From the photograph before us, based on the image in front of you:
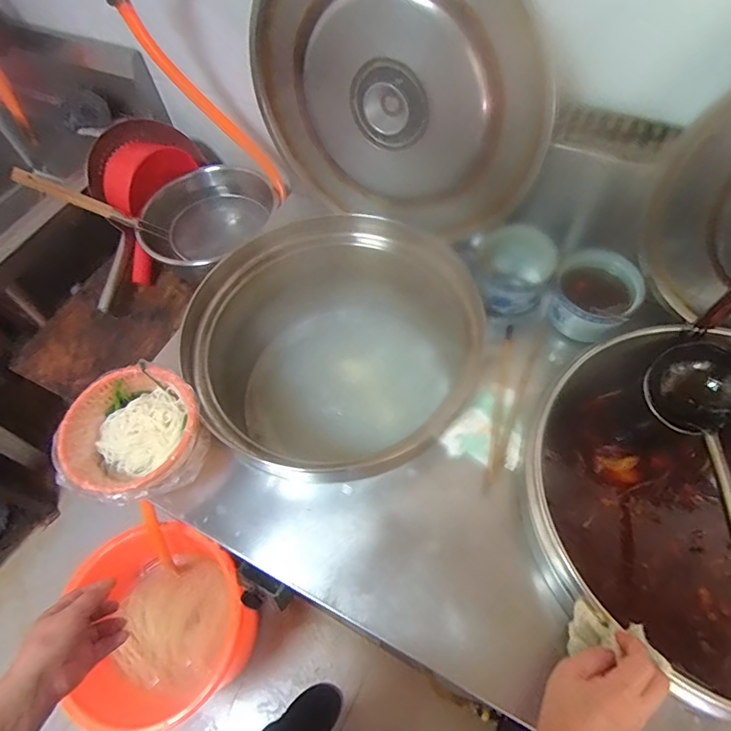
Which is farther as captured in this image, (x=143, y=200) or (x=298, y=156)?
(x=143, y=200)

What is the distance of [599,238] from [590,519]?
1.513ft

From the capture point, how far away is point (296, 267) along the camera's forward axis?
2.961ft

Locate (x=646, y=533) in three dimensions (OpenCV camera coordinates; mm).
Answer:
(429, 256, 745)

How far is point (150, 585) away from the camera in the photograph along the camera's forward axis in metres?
1.256

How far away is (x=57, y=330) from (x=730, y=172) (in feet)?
3.895

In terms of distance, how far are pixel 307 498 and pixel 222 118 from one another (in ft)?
3.132

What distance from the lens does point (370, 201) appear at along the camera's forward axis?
854 millimetres

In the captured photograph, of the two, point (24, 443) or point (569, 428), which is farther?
point (24, 443)

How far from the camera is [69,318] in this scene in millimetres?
1033

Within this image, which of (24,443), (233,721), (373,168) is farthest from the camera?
(24,443)

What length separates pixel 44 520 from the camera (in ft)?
5.263

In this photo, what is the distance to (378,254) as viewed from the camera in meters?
0.927

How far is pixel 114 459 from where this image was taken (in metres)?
0.708

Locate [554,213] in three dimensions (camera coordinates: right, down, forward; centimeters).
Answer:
(32.8, -26.4, 84.9)

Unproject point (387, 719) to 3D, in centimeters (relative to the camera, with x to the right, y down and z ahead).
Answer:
(5.6, 87.7, 121.1)

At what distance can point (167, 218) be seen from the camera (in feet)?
3.668

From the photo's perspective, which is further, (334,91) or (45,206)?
(45,206)

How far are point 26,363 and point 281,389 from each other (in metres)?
0.541

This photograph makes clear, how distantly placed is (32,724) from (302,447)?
524mm

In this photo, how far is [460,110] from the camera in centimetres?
68.9

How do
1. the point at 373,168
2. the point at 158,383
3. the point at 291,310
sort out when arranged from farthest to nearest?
the point at 291,310
the point at 373,168
the point at 158,383

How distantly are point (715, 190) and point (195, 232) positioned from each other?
98.0cm
